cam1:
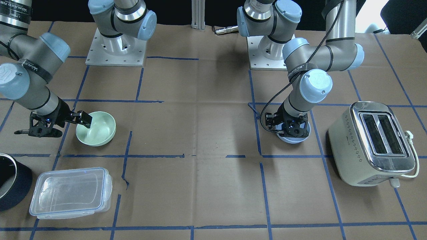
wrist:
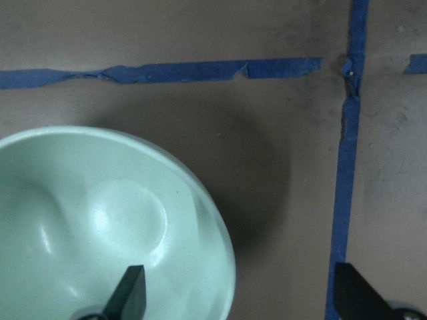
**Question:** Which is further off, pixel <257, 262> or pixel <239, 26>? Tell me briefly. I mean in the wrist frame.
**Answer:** Ranking pixel <257, 262> and pixel <239, 26> by depth, the farther comes out as pixel <257, 262>.

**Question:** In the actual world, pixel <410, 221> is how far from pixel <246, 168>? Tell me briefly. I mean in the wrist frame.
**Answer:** The estimated distance from pixel <246, 168> to pixel <410, 221> is 0.106m.

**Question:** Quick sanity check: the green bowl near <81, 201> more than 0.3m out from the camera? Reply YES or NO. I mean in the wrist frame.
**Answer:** NO.

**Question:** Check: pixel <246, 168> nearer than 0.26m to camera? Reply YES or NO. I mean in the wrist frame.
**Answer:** YES.

